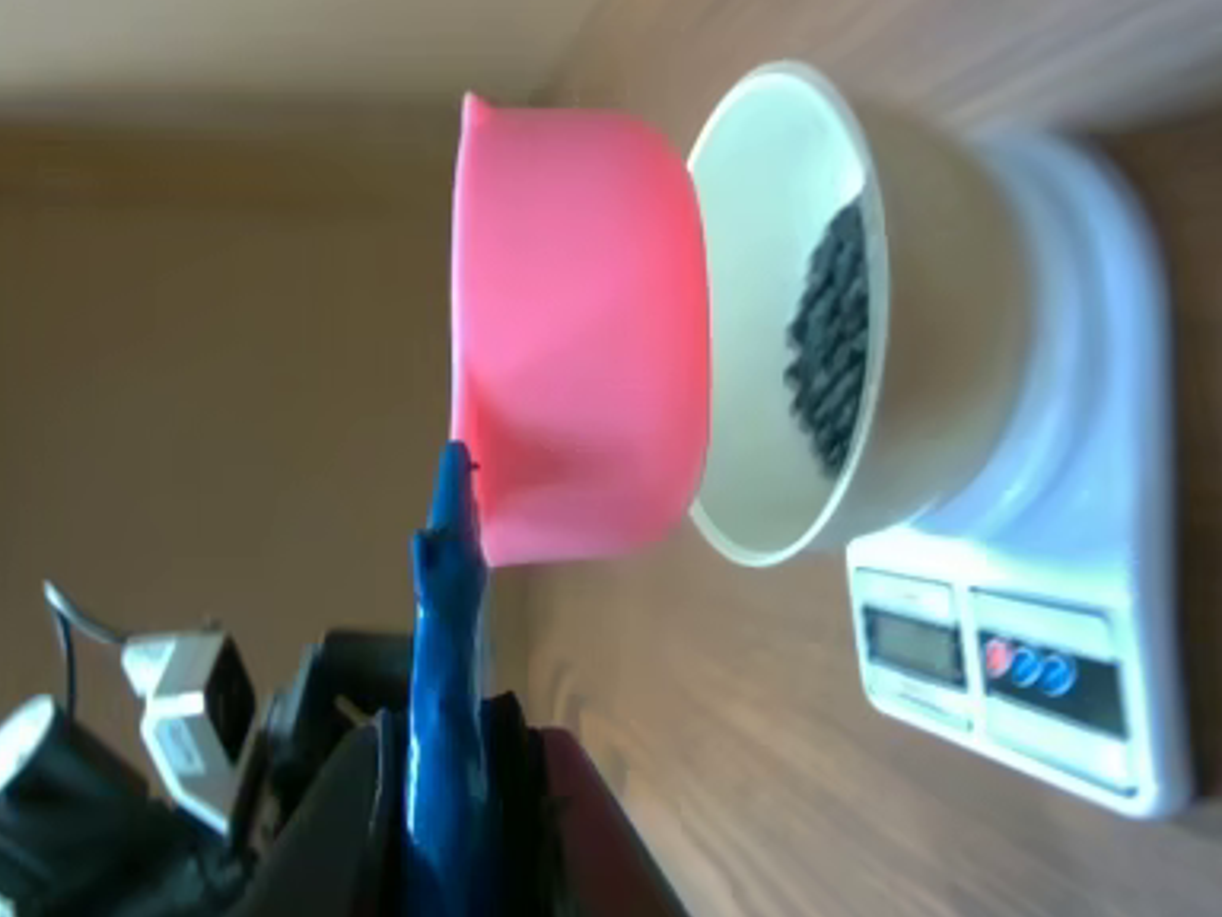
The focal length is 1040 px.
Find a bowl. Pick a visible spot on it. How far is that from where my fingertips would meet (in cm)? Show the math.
Where the fingertips would meet: pixel (464, 778), depth ≈ 9.5 cm
Bowl: pixel (806, 151), depth ≈ 38.9 cm
Ahead = object depth - fingertip depth = 38.9 - 9.5 = 29.4 cm
Right of the fingertips ≈ 12.9 cm
Down from the fingertips ≈ -12.8 cm
Total distance = √(ahead² + right² + down²) = √(29.4² + 12.9² + (-12.8)²) = 34.6 cm
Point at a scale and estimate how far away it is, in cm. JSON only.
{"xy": [1019, 590], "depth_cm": 33.8}
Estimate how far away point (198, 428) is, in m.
1.096
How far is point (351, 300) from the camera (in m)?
1.122
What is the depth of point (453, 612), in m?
0.086
